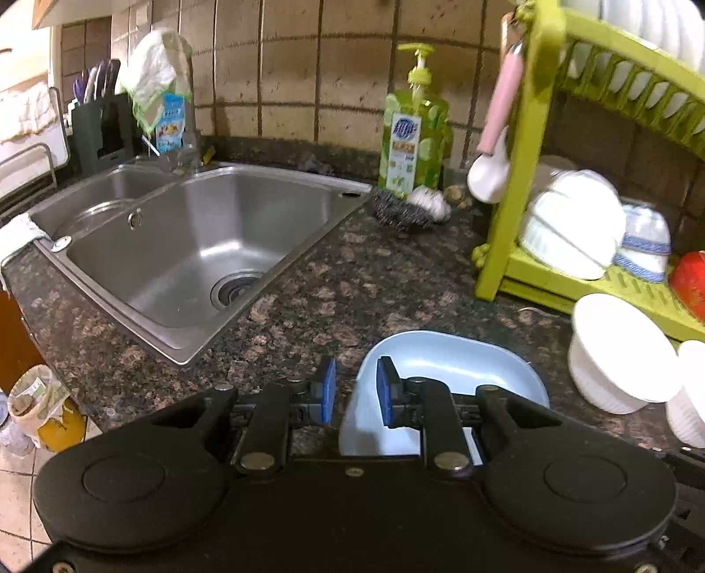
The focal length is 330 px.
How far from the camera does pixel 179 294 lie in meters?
0.621

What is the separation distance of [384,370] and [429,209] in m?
0.372

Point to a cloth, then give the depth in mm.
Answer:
(154, 75), 397 mm

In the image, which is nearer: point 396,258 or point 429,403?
point 429,403

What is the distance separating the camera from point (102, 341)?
0.250 meters

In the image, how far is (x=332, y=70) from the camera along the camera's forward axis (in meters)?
0.541

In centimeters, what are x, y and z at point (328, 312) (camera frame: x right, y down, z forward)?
(-2.7, 2.4, 31.0)

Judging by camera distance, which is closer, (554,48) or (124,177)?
(554,48)

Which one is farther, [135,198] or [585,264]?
[135,198]

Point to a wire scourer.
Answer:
(397, 212)

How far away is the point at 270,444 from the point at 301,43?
70.9 cm

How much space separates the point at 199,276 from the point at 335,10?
2.056ft

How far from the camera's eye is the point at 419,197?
469mm

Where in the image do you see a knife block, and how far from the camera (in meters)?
(99, 128), 0.665 meters

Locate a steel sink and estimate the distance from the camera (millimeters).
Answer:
(198, 247), 700 millimeters

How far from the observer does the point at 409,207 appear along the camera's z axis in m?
0.444

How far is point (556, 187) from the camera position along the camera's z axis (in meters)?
0.292

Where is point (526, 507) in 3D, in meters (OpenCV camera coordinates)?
(0.030, 0.039, 0.042)

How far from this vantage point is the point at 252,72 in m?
0.603

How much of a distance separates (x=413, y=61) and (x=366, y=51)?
0.093 m

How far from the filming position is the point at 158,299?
0.591 m

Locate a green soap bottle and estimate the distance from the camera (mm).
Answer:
(412,137), 467 mm

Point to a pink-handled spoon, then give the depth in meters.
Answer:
(490, 144), 0.265 meters
